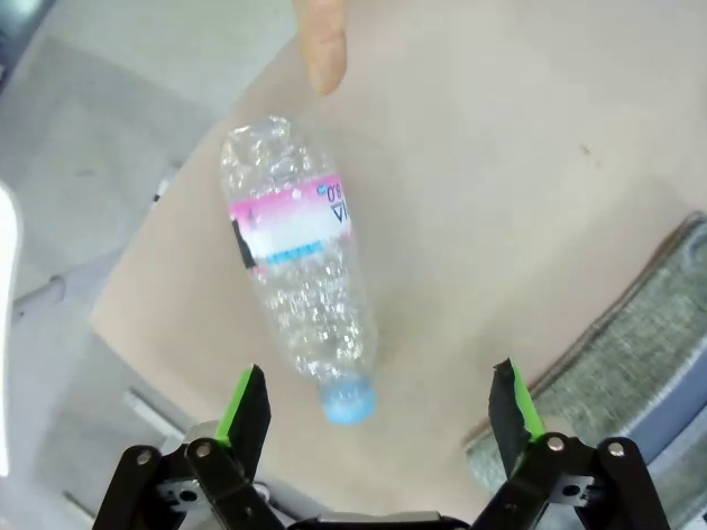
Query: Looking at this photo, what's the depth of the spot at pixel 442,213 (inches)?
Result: Roughly 9.1 inches
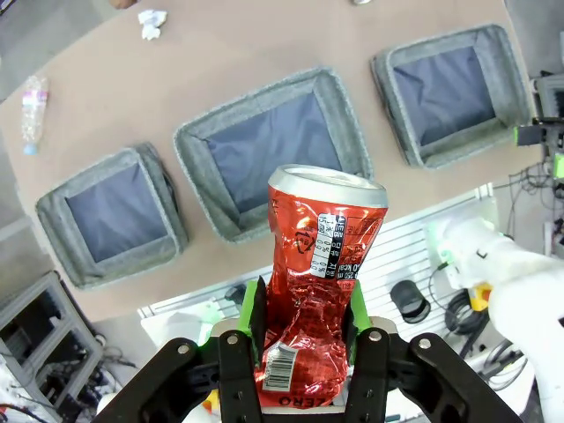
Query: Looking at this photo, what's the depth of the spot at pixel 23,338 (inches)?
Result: Roughly 57.3 inches
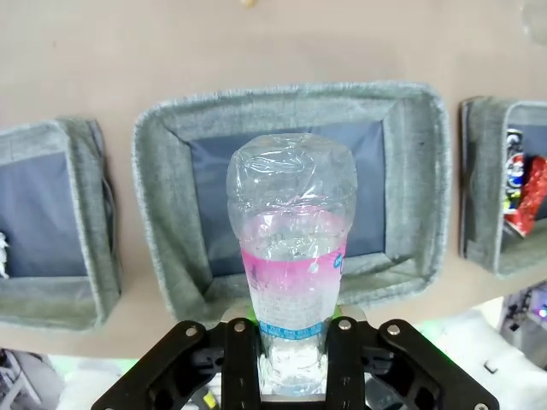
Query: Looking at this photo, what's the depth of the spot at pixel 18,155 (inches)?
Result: Roughly 11.0 inches
